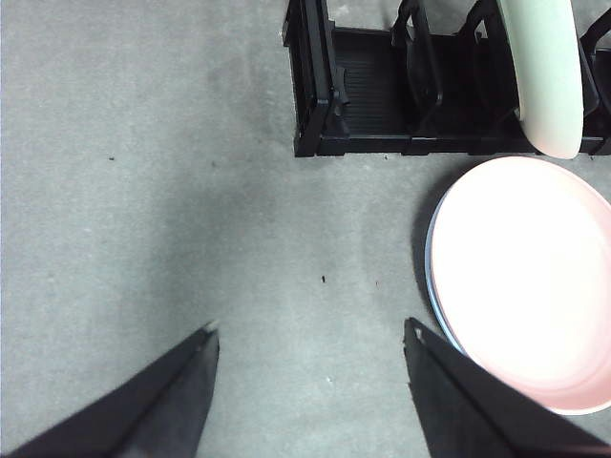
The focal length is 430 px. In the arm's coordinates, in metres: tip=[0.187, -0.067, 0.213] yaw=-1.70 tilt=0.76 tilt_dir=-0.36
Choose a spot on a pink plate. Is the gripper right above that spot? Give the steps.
Pink plate: pixel (520, 234)
Where the gripper would land: (256, 373)
Error right in the picture ≈ 0.220 m
Error up in the picture ≈ 0.114 m
Picture right, in the arm's axes = (cos(yaw), sin(yaw)) = (cos(-1.70), sin(-1.70)) = (-0.129, -0.992)
Picture up, in the arm's axes = (-sin(yaw), cos(yaw)) = (0.992, -0.129)
Move = error right × picture right + error up × picture up = 0.220 × (-0.129, -0.992) + 0.114 × (0.992, -0.129) = (0.085, -0.233) m
Target = tip + move = (0.187, -0.067) + (0.085, -0.233) = (0.272, -0.300) m
Distance to move = √(0.085² + (-0.233)²) = 0.248 m
Lined up (within 0.02 m)? 0.248 ≥ 0.02, so no
